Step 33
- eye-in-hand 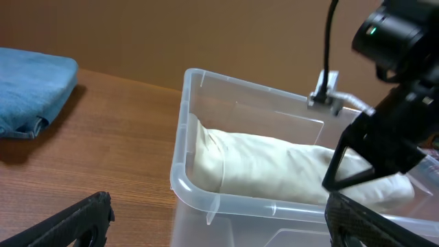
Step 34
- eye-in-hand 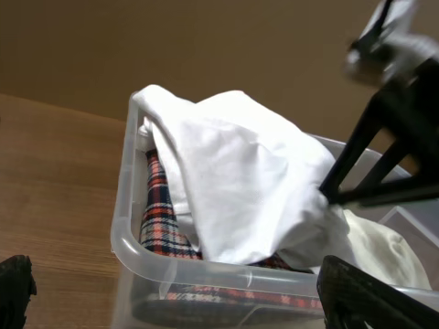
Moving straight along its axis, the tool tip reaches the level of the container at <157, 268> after 0.040 m.
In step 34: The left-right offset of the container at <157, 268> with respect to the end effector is 0.009 m left.
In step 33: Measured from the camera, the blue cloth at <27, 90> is 0.339 m away.
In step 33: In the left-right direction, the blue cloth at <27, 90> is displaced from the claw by 0.297 m left.
